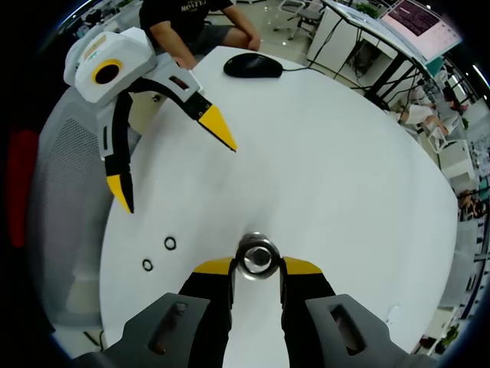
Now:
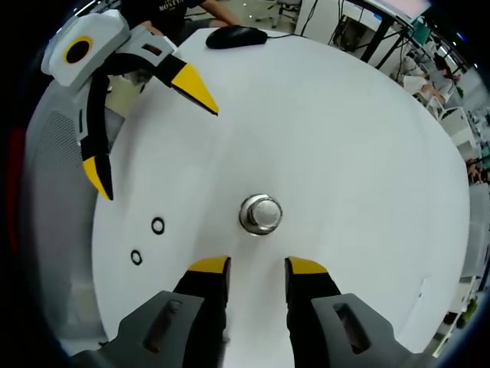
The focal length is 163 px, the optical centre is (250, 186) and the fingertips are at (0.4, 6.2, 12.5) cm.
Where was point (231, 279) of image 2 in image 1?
[235, 285]
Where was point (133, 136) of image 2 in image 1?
[150, 154]
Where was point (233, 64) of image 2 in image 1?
[248, 98]
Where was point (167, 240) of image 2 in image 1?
[177, 255]
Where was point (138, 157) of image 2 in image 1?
[153, 174]
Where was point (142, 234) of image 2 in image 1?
[155, 246]
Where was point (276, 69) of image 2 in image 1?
[287, 108]
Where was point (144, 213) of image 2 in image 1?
[157, 228]
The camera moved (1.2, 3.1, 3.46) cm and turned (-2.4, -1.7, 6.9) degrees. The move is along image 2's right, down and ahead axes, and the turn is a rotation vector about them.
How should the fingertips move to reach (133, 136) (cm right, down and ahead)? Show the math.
In image 1: (150, 154)
Lens distortion: too large to triangulate
Estimated depth ≈ 16.8 cm
Right of the camera ≈ -15.6 cm
Down from the camera ≈ -6.8 cm
Offset = (right, down, depth) - fingertips = (-15.6, -6.8, 16.8) - (0.4, 6.2, 12.5) = (-16.0, -13.0, 4.3) cm
Would the fingertips close on that exact spot? no
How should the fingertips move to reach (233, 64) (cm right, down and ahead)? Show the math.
In image 1: (248, 98)
Lens distortion: too large to triangulate
Estimated depth ≈ 19.1 cm
Right of the camera ≈ -2.6 cm
Down from the camera ≈ -18.1 cm
Offset = (right, down, depth) - fingertips = (-2.6, -18.1, 19.1) - (0.4, 6.2, 12.5) = (-3.0, -24.3, 6.6) cm
Would the fingertips close on that exact spot? no
